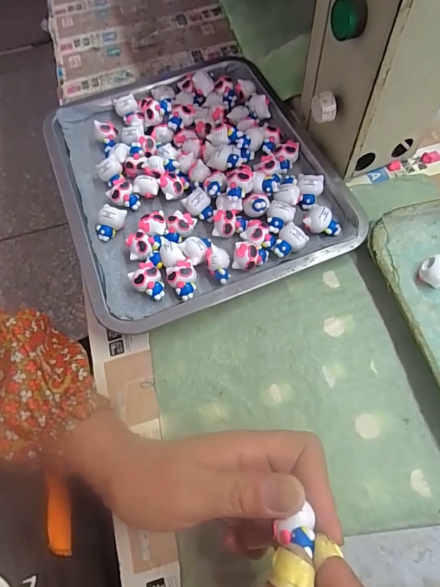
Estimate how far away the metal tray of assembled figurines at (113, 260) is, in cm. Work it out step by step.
Edges: (89, 301), (363, 209)
Real span: about 30.2 cm
Span in pixels = sqrt((363 - 89)^2 + (301 - 209)^2) = 289 px
Focal length: about 370 px
Distance = focal length * real span / span in pixels = 370 * 30.2 / 289 = 38.7 cm
